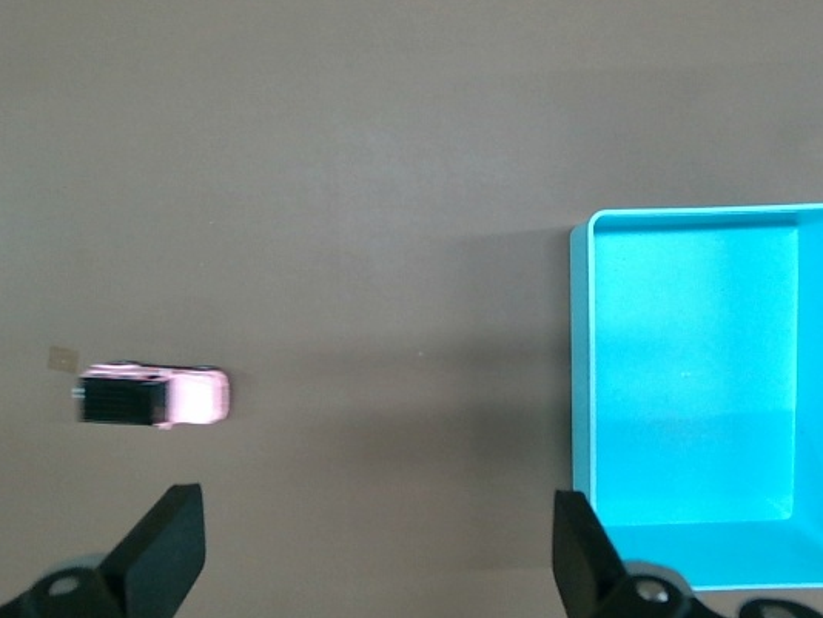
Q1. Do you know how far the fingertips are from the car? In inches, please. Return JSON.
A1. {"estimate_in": 17.0}

